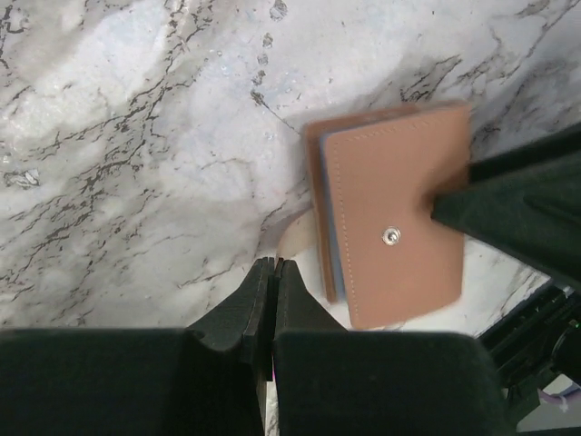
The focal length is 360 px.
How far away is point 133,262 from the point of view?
0.165 m

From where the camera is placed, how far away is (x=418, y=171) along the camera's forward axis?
159mm

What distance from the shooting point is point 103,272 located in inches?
6.37

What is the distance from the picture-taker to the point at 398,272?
0.176 metres

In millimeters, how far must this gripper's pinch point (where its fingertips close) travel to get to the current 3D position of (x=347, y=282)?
41

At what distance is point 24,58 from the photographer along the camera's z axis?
0.408 ft

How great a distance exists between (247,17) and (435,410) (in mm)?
154

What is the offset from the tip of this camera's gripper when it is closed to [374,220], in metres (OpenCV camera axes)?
(0.044, -0.020, 0.014)

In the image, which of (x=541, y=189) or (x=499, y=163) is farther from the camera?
(x=499, y=163)

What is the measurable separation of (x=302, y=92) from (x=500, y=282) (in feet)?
0.700

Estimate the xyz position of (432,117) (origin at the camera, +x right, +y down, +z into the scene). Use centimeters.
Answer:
(6.0, -4.5, 15.3)

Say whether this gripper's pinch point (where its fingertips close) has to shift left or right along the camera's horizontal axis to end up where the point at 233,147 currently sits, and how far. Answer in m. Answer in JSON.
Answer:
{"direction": "left", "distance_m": 0.020}

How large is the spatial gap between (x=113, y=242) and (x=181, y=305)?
47mm

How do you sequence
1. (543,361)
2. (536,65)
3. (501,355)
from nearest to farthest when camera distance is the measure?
(536,65) → (501,355) → (543,361)

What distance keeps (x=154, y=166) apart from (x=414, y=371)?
146mm

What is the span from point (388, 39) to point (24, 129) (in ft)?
0.521

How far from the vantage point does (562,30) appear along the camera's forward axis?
20.1 centimetres

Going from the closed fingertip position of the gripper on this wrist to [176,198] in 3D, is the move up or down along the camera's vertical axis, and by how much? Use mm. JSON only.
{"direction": "up", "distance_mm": 30}

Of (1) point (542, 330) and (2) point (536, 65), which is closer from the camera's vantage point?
(2) point (536, 65)

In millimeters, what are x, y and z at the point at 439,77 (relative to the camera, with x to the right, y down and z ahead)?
(77, -76, 185)

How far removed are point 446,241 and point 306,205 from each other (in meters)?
0.072

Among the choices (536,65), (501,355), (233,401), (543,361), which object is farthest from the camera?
(543,361)

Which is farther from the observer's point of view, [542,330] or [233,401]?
[542,330]

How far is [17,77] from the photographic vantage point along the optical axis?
0.126 m

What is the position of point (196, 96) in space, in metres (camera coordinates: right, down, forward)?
(-0.041, -0.053, 0.148)

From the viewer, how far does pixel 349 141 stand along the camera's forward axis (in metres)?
0.148

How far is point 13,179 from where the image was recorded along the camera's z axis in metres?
0.136
